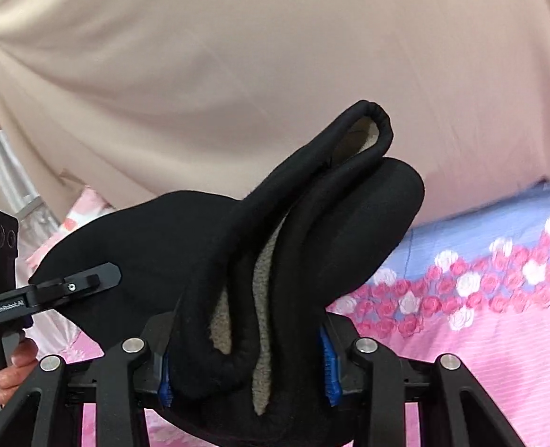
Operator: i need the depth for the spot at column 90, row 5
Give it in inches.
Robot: Roughly 9.4 in from the viewpoint.
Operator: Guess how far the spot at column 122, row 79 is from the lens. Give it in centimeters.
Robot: Its depth is about 33.5 cm.
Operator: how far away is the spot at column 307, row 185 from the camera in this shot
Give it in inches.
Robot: Its depth is about 4.3 in.
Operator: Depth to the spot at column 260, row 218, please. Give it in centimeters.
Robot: 9.6 cm from the camera.
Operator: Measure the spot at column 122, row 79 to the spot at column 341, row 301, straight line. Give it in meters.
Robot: Around 0.468 m.
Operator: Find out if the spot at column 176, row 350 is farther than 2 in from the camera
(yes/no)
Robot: yes
